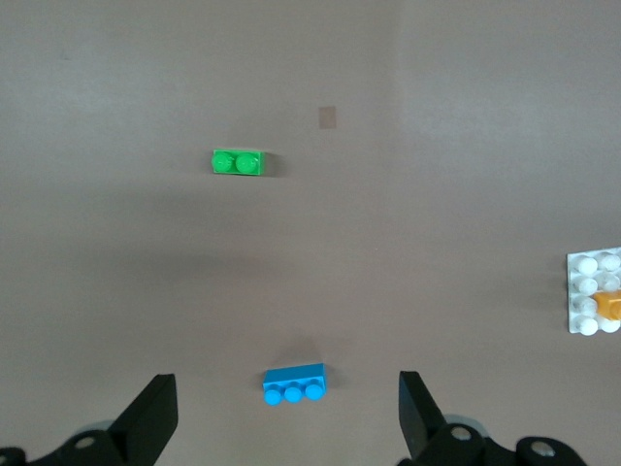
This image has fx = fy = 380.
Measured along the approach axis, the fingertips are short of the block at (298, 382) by 39 cm.
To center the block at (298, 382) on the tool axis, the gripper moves 1 cm to the left and 19 cm down.
